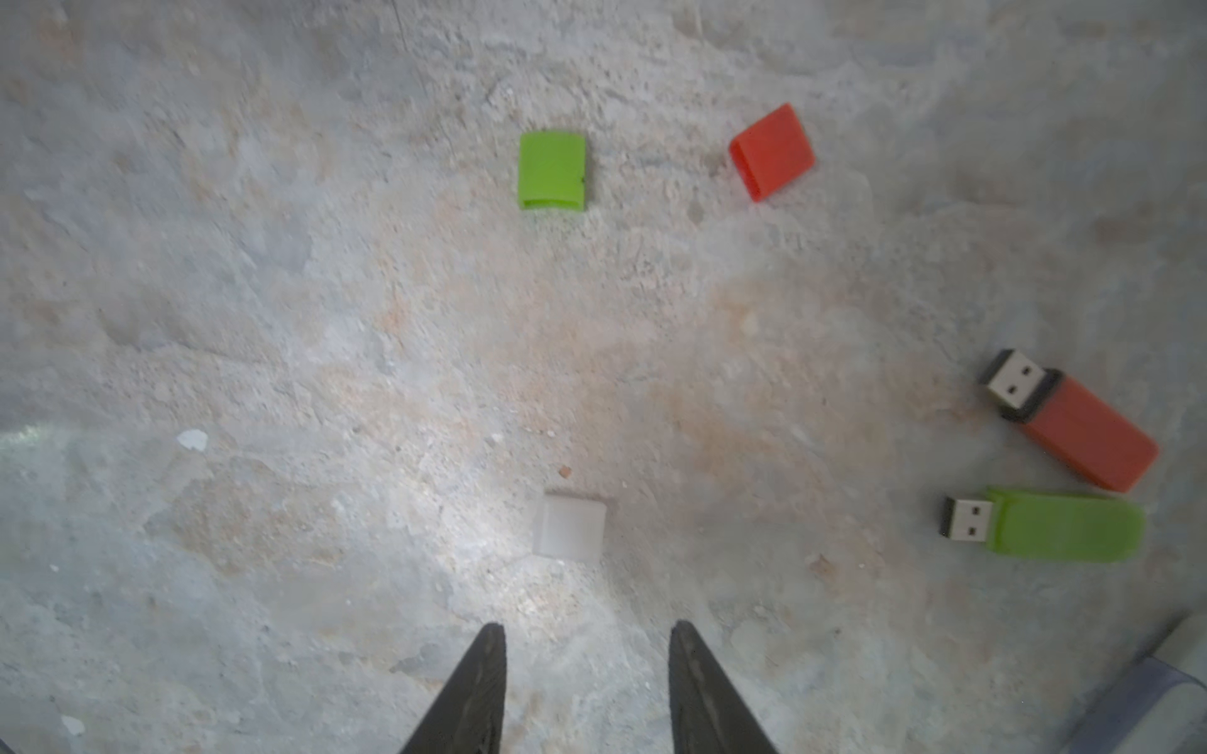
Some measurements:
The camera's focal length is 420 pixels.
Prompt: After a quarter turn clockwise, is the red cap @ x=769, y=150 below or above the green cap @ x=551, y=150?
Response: Below.

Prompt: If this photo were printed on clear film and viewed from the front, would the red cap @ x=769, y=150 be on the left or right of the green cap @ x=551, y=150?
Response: Right.

